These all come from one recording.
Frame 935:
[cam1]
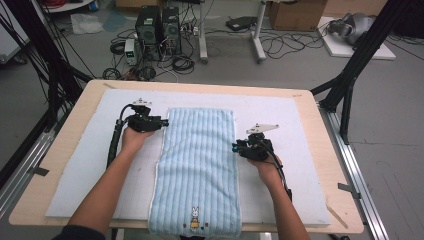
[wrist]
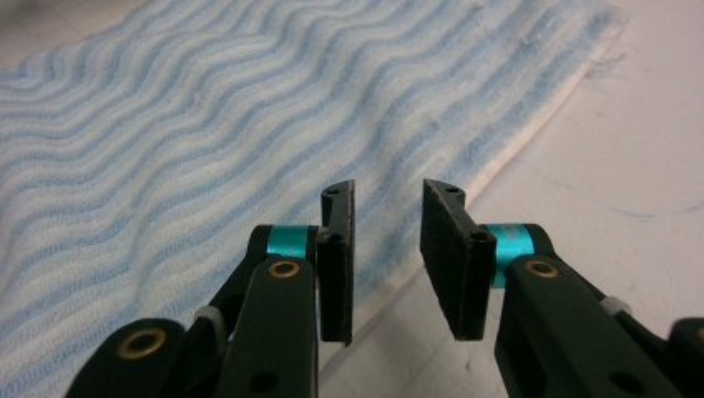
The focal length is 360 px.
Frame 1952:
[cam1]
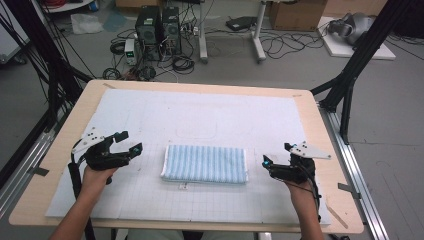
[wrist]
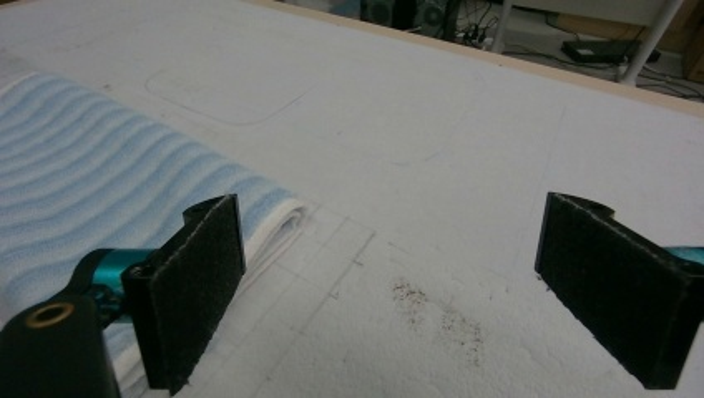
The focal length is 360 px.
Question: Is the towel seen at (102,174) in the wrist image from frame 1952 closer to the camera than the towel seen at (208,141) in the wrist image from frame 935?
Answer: no

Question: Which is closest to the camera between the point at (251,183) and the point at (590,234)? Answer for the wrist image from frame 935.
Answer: point at (590,234)

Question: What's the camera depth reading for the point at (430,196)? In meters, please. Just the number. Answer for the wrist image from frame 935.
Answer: 0.094

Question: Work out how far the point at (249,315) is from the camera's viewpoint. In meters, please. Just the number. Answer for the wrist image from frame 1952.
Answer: 0.173

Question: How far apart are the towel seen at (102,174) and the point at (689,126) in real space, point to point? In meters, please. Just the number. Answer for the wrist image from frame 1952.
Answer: 0.447

